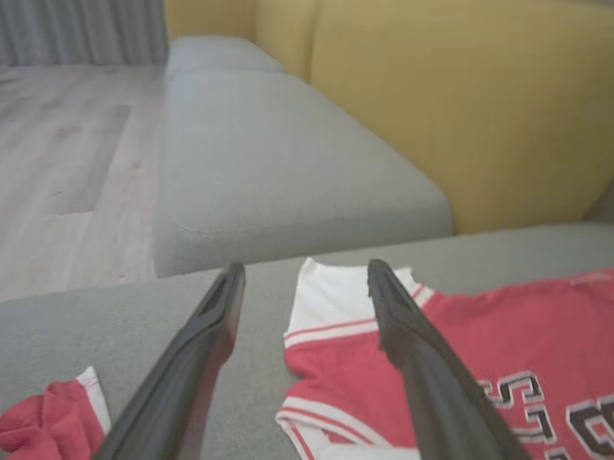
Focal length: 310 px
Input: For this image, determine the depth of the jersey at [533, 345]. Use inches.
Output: 11 inches
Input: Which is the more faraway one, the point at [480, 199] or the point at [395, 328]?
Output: The point at [480, 199]
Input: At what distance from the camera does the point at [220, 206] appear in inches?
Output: 20 inches
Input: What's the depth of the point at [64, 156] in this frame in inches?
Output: 53 inches
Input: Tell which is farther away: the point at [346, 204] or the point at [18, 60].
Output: The point at [18, 60]
